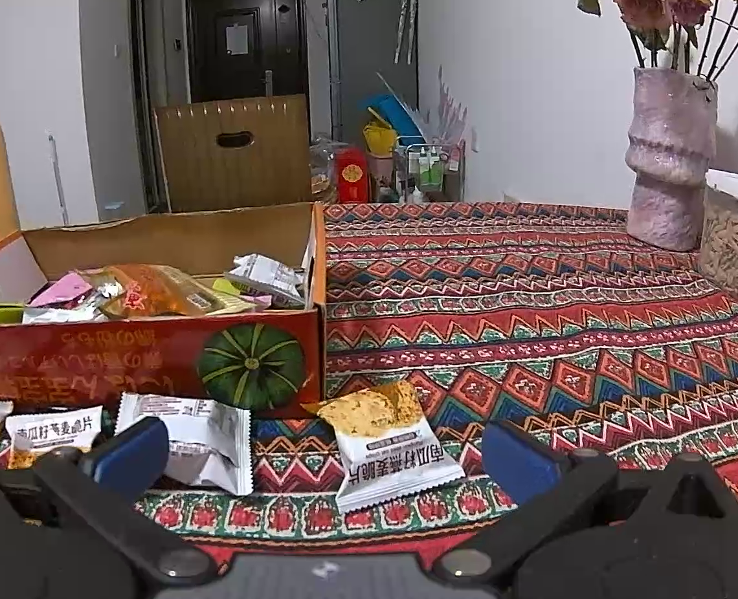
What is the distance between the camera and point <115, 216>, in m? Format: JSON
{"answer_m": 2.81}
Who's closer to the camera, point <481, 48> or point <69, 405>? Format: JSON
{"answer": "point <69, 405>"}
How far is point <456, 420> from where the picture was taken, in m? Format: JSON
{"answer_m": 0.27}
Quick one: depth of point <109, 74>, in m? Format: JSON
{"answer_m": 2.58}
Not the pixel distance, the real one: how far is point <109, 74> from point <481, 48>, in m? Format: JSON
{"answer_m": 2.38}
What's the depth to point <590, 401>, in m? Format: JSON
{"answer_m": 0.28}
Depth estimate for point <60, 96>, please. I need it in m. Format: JSON
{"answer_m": 2.22}
Calculate the distance from point <590, 401> to point <456, 420>. I need it in m. Format: JSON
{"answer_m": 0.09}
